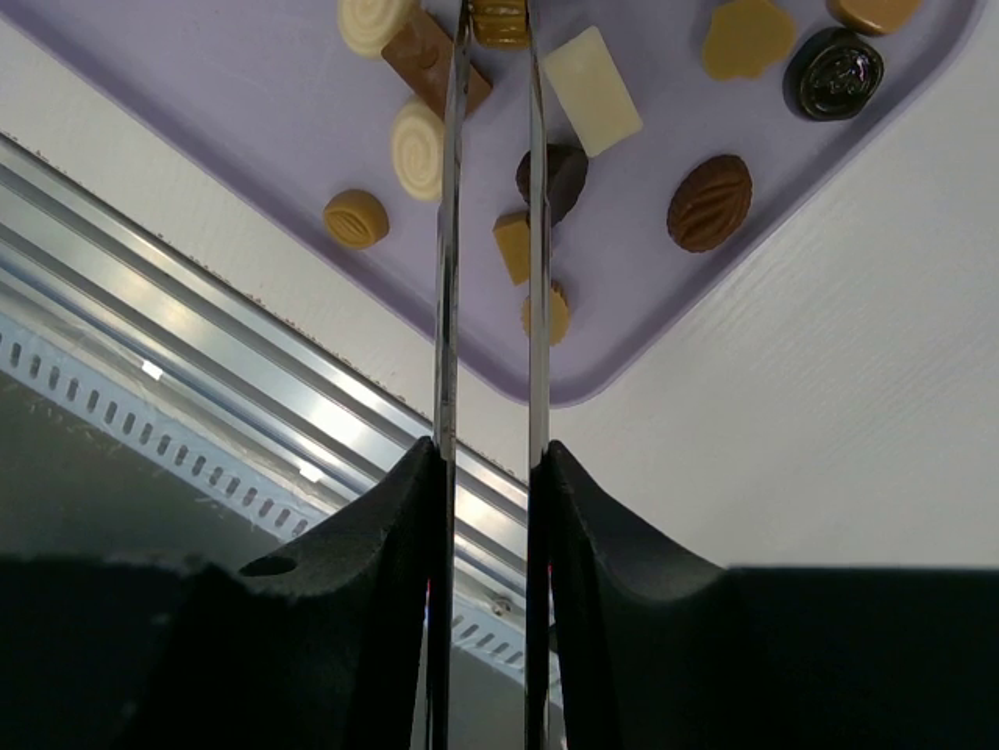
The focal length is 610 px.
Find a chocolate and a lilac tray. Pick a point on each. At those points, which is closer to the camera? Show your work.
Chocolate: at (834, 74), depth ≈ 19.0 cm
Lilac tray: at (252, 85), depth ≈ 23.4 cm
Compare the depths: 19.0 < 23.4
Closer: chocolate
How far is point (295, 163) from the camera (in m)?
0.25
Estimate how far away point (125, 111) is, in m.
0.24
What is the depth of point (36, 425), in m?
0.35
